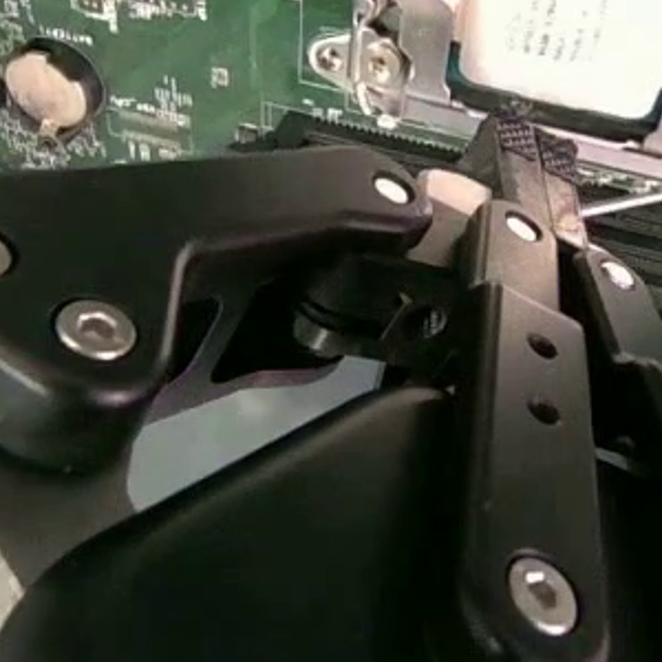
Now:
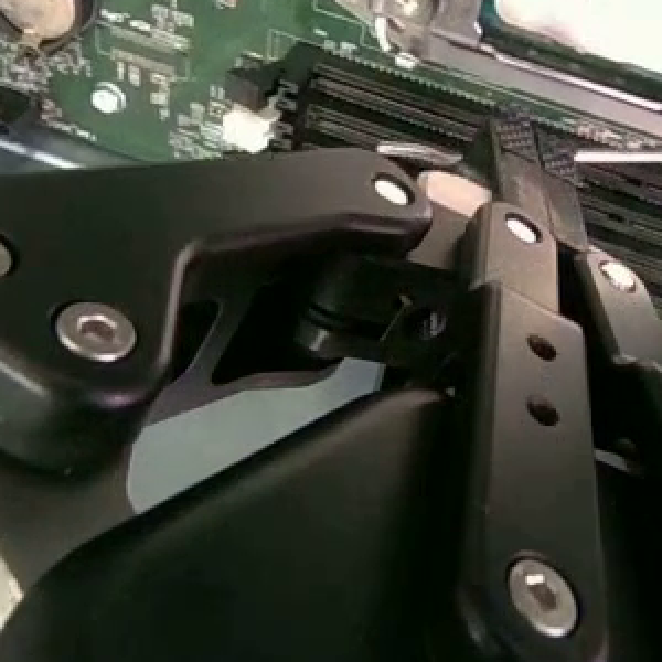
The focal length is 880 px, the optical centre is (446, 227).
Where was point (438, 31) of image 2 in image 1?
[412, 94]
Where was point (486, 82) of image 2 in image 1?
[461, 134]
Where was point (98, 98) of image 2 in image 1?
hidden
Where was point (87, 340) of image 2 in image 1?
on the gripper
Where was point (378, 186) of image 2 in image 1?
on the gripper
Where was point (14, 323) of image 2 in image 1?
on the gripper
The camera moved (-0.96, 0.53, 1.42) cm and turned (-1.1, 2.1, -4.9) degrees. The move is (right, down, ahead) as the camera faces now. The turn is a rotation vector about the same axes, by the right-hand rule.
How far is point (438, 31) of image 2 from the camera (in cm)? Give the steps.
Same point in image 1: (412, 94)
Lens distortion: small
Without the rotation = (412, 94) rotated by (1.1, -2.1, 4.9) degrees = (392, 73)
Parallax in x = 392 - 438 = -46 px
Pixels from centre = 392 - 446 = -54 px
Depth = (focal length × move right - pixels from centre × move ahead) / parallax = (880 × (-0.96) - (-54) × 1.42) / (-46) = (-844.8 - (-76.68)) / (-46) = -768.12 / (-46) = 16.7 cm
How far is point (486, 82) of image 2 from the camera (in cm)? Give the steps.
Same point in image 1: (461, 134)
Lens distortion: small
Without the rotation = (461, 134) rotated by (1.1, -2.1, 4.9) degrees = (437, 117)
Parallax in x = 437 - 486 = -49 px
Pixels from centre = 437 - 446 = -9 px
Depth = (focal length × move right - pixels from centre × move ahead) / parallax = (880 × (-0.96) - (-9) × 1.42) / (-49) = (-844.8 - (-12.78)) / (-49) = -832.02 / (-49) = 17.0 cm
